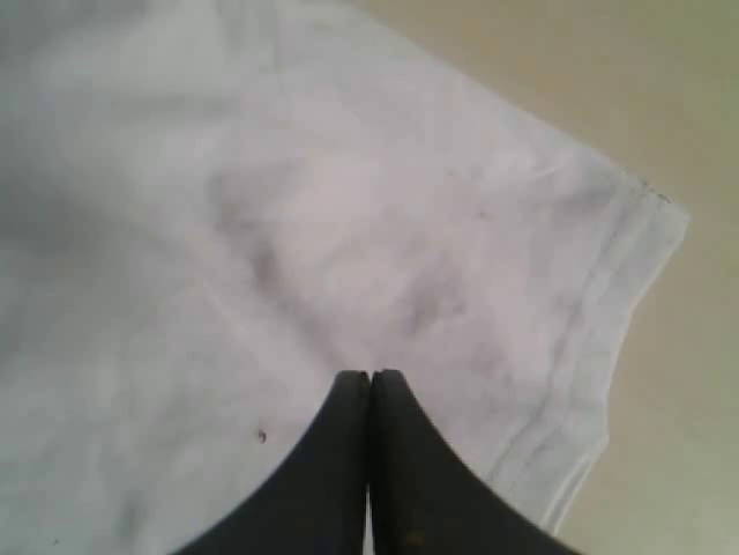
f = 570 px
At what distance from the camera does the hem located at 577,348 appear?
[1] 39.8 cm [2] 9.1 cm [3] 19.0 cm
Answer: [3] 19.0 cm
which of the surface at 547,168 and the surface at 75,500 does the camera see from farther away
[1] the surface at 547,168 [2] the surface at 75,500
Answer: [1] the surface at 547,168
Say whether the surface at 579,458 sits closer to the lens than the surface at 39,491 does.
[1] Yes [2] No
Answer: [2] No
Can you tell how far the surface at 512,391 is from the camera?
[1] 9.2 cm [2] 73.4 cm [3] 18.4 cm [4] 36.8 cm
Answer: [3] 18.4 cm
How far is the hem located at 577,348 away from the surface at 512,391?
[1] 1.3 cm [2] 2.7 cm
Answer: [2] 2.7 cm
Camera distance of the surface at 150,141?
[1] 47.9 cm [2] 10.7 cm [3] 17.6 cm [4] 29.1 cm
Answer: [3] 17.6 cm
Please report the distance between the lens and the surface at 639,518.
[1] 39.6 cm [2] 18.5 cm [3] 8.7 cm
Answer: [2] 18.5 cm
